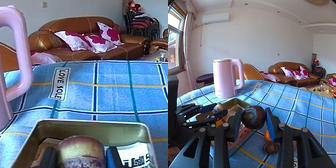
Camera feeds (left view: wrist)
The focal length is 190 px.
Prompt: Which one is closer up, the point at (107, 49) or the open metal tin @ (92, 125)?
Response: open metal tin @ (92, 125)

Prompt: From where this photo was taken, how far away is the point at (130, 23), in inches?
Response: 152.5

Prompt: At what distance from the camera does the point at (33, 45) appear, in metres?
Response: 2.402

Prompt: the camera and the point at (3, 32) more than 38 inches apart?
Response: yep

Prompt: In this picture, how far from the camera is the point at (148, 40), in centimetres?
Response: 348.2

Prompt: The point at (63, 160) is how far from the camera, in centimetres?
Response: 10.6

